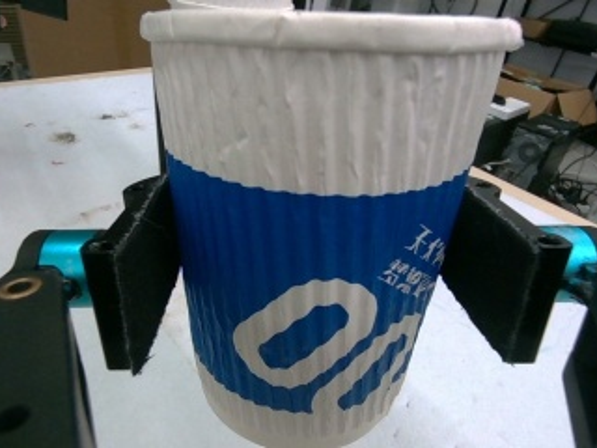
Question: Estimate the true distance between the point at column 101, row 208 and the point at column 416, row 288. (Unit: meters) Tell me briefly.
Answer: Close to 0.295 m.

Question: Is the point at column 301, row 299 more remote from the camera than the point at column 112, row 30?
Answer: No

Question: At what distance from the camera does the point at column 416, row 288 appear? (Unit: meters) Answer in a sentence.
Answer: The point at column 416, row 288 sits about 0.083 m away.

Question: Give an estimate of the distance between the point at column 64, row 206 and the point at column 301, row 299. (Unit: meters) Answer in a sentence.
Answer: It's about 0.304 m.

